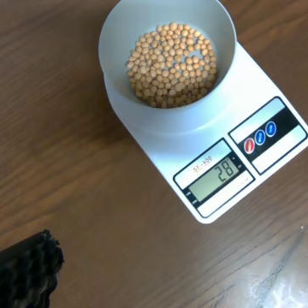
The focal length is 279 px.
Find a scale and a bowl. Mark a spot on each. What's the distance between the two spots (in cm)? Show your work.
Scale: pixel (275, 149), depth ≈ 28.8 cm
Bowl: pixel (173, 68), depth ≈ 27.1 cm
Difference across the image ≈ 13.1 cm
Depth difference = 28.8 - 27.1 = 1.7 cm
Straight-line distance = √(difference across the image² + depth difference²) = √(13.1² + 1.7²) = 13.2 cm
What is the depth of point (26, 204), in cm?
30.7
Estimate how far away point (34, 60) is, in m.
0.331
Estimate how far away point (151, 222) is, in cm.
29.9
